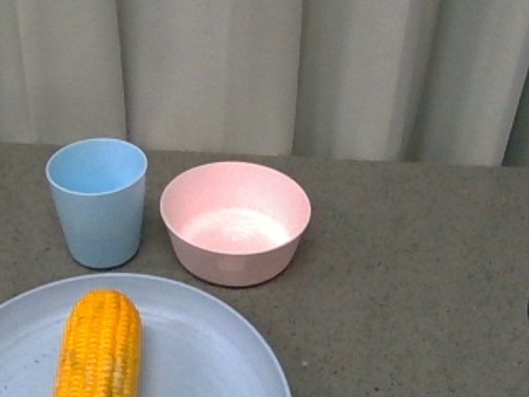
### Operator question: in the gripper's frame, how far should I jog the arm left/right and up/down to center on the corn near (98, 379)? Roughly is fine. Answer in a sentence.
It's 0.06 metres left and 0.23 metres down in the gripper's frame.

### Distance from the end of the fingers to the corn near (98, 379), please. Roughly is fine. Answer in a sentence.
The gap between the jaw tips and the corn near (98, 379) is about 0.30 metres.

